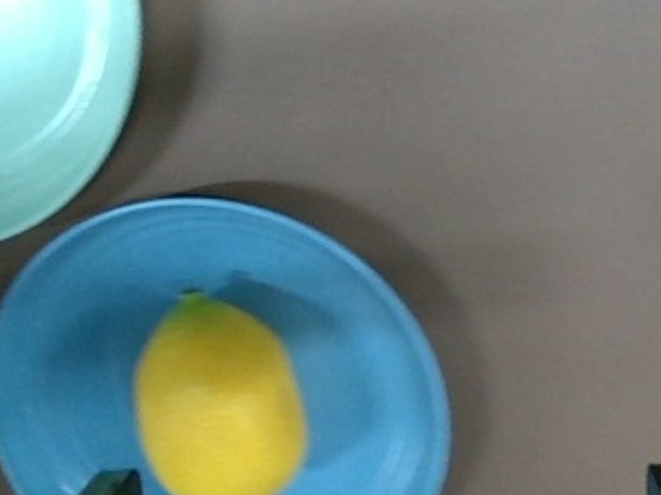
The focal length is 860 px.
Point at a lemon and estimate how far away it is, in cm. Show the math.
Pixel: (219, 412)
Edge pixels: (138, 425), (294, 381)
Size in the image = √((294 - 138)² + (425 - 381)²) = 162 px
Physical size ≈ 6.0 cm
Depth = focal length · physical size / size in the image = 860 · 6.0 / 162 = 31.9 cm
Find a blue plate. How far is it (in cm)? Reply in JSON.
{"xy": [78, 317], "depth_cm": 36.6}
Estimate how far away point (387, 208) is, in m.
0.353
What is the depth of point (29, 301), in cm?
35.8
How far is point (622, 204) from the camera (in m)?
0.343
